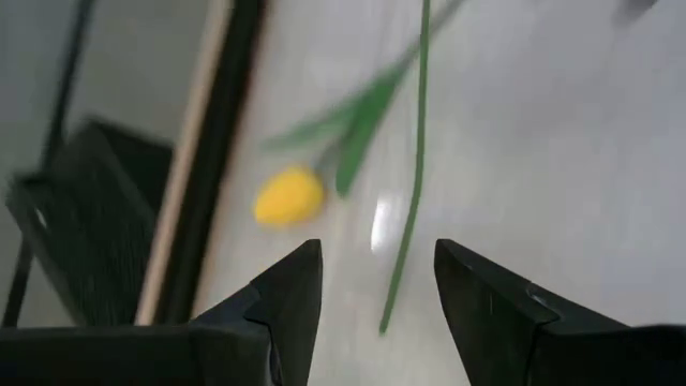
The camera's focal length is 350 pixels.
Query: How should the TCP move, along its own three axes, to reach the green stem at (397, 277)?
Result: right 2.4 cm, down 7.7 cm and forward 10.7 cm
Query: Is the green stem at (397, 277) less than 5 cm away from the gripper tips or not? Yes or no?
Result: no
